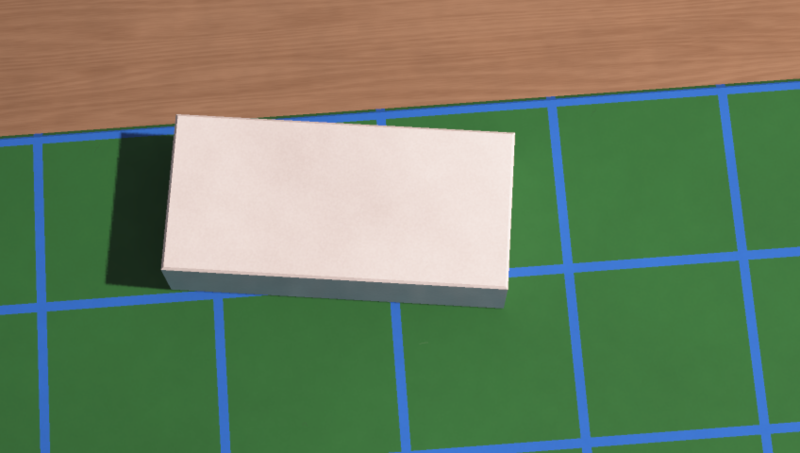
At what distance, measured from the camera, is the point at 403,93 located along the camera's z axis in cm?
151.0

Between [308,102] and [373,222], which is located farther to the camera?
[308,102]

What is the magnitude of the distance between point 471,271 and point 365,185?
43mm

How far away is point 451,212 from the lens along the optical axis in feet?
1.907

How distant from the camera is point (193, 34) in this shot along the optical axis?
152.5 cm

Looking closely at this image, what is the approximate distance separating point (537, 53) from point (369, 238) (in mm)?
959

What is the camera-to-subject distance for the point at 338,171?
58.5cm

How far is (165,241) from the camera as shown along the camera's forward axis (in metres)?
0.579

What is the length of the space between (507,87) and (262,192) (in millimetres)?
943

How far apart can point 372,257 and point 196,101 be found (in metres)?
0.951

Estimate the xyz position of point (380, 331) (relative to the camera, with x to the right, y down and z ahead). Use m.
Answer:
(-0.006, 0.034, 0.600)

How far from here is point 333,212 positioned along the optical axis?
1.907 feet

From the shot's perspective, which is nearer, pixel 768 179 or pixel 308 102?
pixel 768 179

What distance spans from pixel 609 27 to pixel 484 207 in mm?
967

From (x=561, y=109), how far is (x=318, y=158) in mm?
88

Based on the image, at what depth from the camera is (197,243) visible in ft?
1.899

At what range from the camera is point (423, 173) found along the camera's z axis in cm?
58.5

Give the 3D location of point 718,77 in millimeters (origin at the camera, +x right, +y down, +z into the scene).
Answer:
(259, -121, 1513)

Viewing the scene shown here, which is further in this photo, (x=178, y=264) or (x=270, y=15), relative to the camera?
(x=270, y=15)

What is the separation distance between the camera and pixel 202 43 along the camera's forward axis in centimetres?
152.3

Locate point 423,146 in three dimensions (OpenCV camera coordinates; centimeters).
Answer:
(0.7, -2.5, 58.7)
